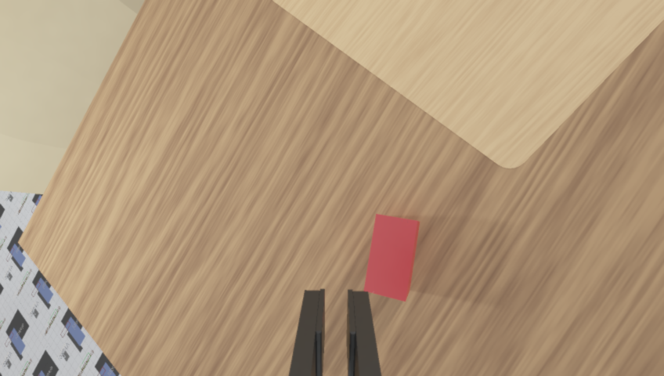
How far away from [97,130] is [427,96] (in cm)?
40.6

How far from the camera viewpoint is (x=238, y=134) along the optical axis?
1.008ft

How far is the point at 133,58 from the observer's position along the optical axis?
14.78 inches

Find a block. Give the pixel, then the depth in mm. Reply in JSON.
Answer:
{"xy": [391, 257], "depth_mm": 205}

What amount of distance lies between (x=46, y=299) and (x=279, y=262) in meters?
2.183

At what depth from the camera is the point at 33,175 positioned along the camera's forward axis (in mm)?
527

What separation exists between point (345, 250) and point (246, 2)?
289mm

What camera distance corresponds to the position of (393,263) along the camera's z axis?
0.204m

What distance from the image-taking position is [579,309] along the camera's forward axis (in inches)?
7.79

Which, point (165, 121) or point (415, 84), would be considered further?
point (165, 121)

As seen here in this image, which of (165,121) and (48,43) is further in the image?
(48,43)

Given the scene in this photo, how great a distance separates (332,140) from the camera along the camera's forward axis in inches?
10.70

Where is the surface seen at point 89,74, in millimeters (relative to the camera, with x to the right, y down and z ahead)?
(-427, -199, 519)

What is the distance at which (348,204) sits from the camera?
0.259 metres

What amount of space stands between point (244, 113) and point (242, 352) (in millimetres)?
234

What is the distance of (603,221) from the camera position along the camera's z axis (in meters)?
0.200

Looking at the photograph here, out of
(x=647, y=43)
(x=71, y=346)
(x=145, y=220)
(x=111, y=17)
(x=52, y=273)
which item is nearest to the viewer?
(x=647, y=43)

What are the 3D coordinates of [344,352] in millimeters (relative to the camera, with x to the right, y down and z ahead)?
(10, 136, 245)
